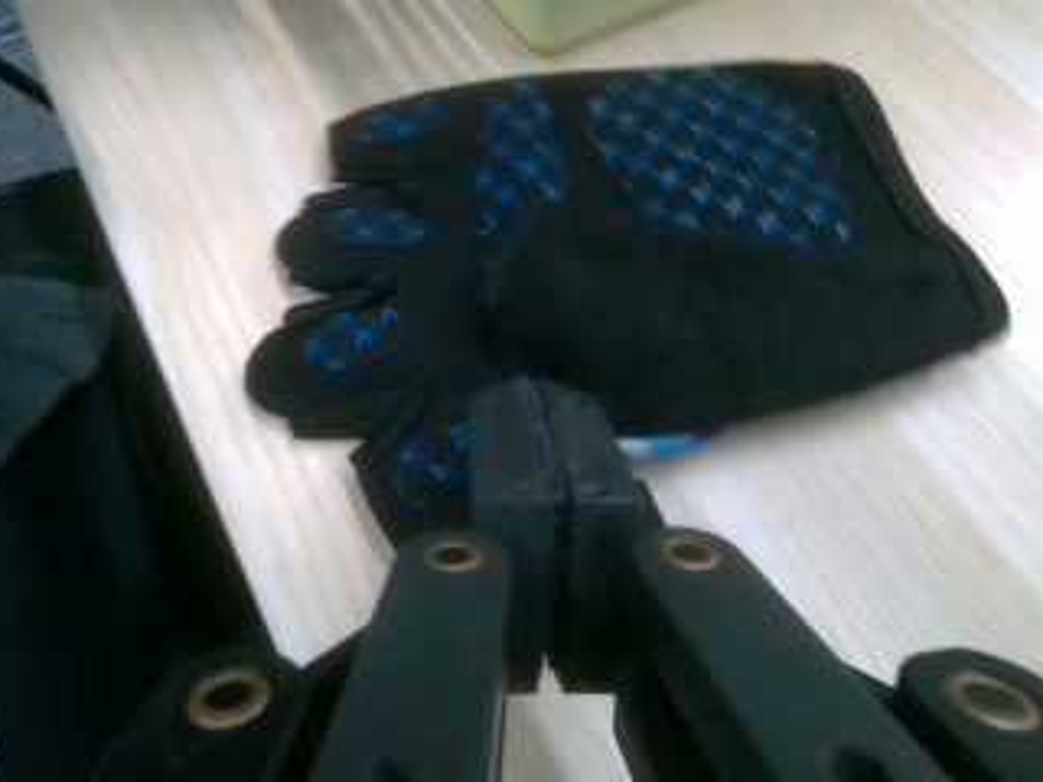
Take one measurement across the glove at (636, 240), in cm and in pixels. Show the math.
Real size ≈ 13.5 cm
Endpoints: (248, 370), (898, 154)
Apparent size = sqrt((898 - 248)^2 + (370 - 154)^2) = 685 px
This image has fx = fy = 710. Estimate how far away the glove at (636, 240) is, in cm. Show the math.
Depth = focal length * real size / apparent size = 710 * 13.5 / 685 = 14.0 cm
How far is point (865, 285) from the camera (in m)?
0.127
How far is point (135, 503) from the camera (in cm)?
21.8
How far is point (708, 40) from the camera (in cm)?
16.6
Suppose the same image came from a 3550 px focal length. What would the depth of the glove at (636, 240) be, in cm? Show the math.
Depth = focal length * real size / apparent size = 3550 * 13.5 / 685 = 70.0 cm
